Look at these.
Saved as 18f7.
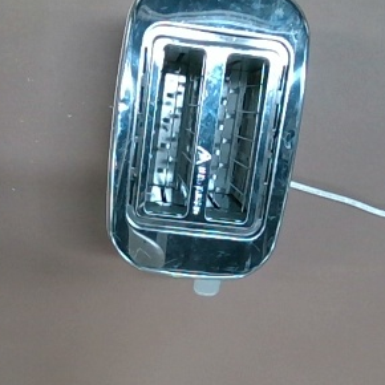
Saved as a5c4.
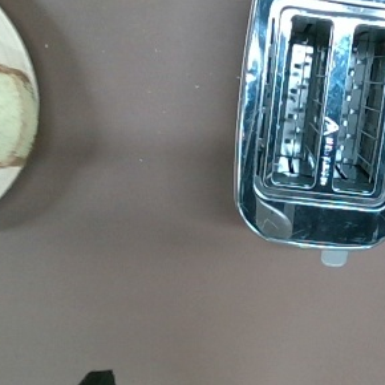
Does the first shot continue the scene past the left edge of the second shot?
no
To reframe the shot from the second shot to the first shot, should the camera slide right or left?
right
